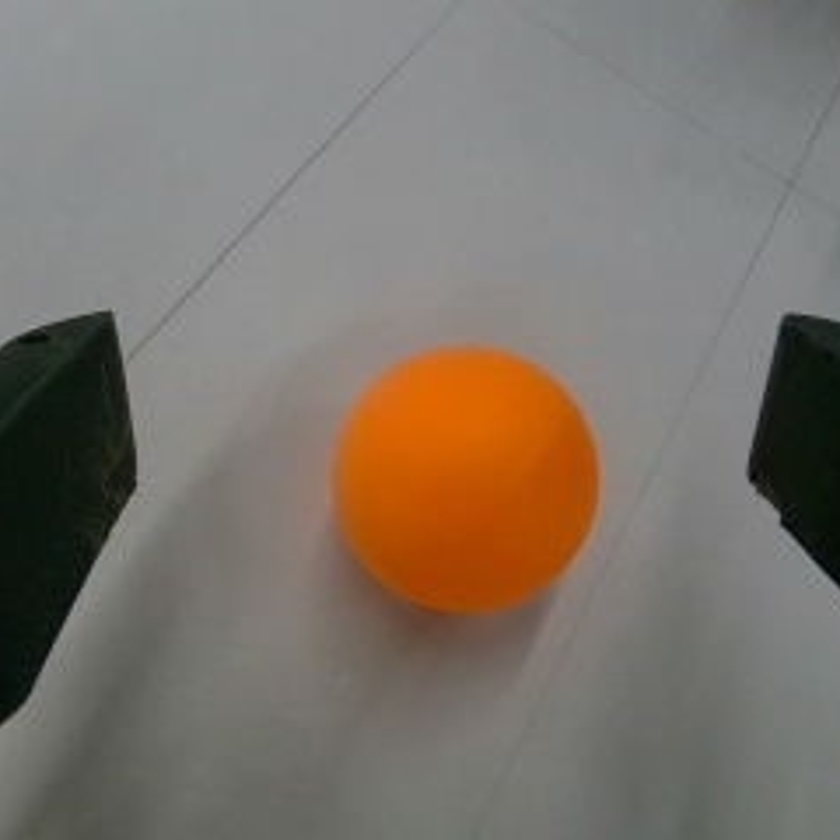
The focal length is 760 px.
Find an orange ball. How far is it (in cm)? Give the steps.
Pixel: (463, 456)
Edge pixels: (372, 386), (558, 572)
Size in the image = sqrt((558 - 372)^2 + (572 - 386)^2) = 263 px
Real size: about 3.7 cm
Depth = focal length * real size / size in the image = 760 * 3.7 / 263 = 10.7 cm
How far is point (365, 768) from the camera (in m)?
0.117
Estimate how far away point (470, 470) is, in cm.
9.8
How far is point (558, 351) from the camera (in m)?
0.152
